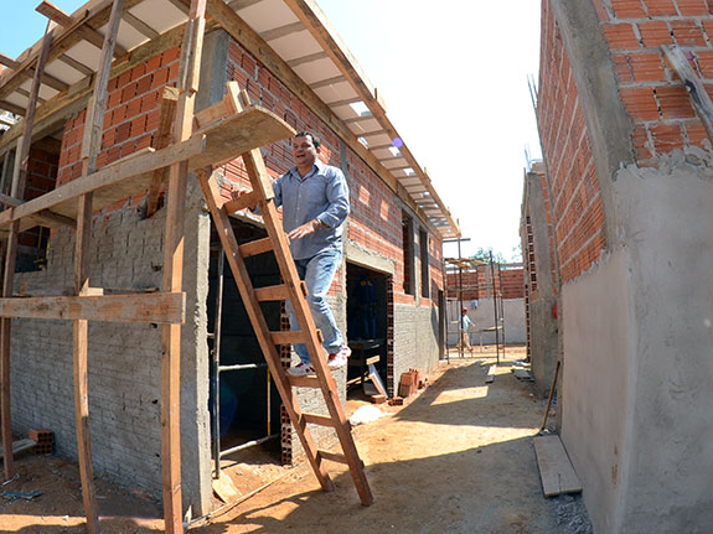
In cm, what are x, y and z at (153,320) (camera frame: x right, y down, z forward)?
(-116, 30, 235)

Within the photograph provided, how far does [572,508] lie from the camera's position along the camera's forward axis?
12.0 feet

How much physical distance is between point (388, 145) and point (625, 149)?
536 cm

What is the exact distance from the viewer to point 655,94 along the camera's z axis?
9.60ft

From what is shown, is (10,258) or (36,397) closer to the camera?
(10,258)

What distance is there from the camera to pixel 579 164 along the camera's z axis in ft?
12.4

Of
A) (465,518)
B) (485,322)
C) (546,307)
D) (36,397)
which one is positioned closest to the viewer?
(465,518)

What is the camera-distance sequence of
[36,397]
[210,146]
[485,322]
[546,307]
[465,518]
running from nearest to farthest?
1. [210,146]
2. [465,518]
3. [36,397]
4. [546,307]
5. [485,322]

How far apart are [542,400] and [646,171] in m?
6.65

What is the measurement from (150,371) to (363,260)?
3.82m

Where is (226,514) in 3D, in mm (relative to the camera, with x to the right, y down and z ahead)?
(-1217, 2260, 3904)

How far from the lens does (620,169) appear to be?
2.81 metres

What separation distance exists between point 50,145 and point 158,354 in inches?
203

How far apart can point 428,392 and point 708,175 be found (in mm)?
7763

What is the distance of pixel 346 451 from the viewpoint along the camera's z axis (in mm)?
3759

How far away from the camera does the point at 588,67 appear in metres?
3.05

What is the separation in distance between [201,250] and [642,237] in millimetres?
3335

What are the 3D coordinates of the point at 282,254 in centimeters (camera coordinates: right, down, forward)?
(-59, -10, 326)

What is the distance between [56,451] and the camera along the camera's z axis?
5.00 meters

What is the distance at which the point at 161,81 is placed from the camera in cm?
445

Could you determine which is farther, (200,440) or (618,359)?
(200,440)

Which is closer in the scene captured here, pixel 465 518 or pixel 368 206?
pixel 465 518

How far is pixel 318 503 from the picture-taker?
4082 mm
